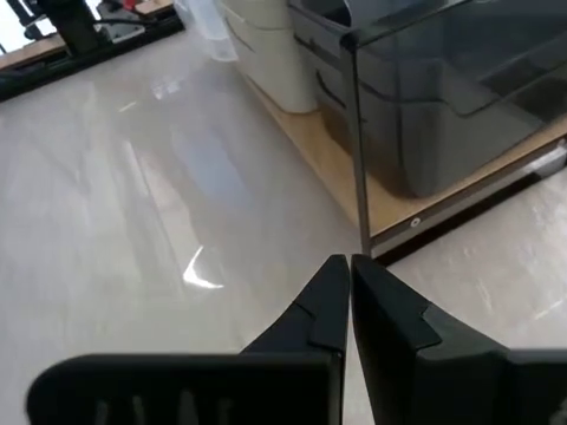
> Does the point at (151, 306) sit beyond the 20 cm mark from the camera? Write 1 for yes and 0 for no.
1
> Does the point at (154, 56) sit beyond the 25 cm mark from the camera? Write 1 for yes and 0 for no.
1
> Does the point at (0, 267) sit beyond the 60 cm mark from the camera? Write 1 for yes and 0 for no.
0
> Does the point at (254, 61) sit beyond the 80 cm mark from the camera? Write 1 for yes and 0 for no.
0
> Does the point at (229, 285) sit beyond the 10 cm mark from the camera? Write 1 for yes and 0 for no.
1
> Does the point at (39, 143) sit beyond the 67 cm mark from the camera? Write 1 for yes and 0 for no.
0
